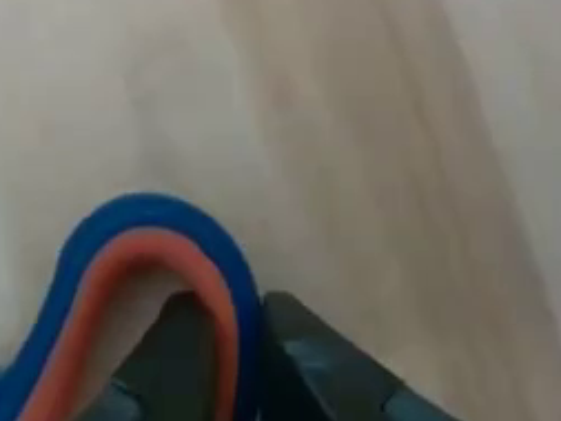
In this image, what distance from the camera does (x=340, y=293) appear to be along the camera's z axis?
109mm

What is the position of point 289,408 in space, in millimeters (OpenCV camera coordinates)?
(1, 21, 79)

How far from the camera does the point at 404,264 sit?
4.38 inches

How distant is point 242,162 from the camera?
0.11 m

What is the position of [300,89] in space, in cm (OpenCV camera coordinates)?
(0.3, -1.8, 11.0)

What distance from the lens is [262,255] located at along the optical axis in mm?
108

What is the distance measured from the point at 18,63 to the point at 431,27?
0.06 meters

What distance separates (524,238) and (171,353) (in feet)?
0.20

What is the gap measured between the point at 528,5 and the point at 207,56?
5.0cm

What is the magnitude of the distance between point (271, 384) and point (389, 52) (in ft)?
0.18

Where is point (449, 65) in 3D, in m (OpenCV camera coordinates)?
(0.025, -0.022, 0.114)

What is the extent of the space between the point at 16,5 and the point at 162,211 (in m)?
0.04

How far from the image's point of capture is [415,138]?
0.369ft

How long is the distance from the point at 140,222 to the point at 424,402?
42 millimetres

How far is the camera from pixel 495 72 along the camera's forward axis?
0.12 meters

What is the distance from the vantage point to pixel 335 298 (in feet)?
0.36

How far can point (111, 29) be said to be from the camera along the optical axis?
10.5 cm

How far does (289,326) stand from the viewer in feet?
0.30
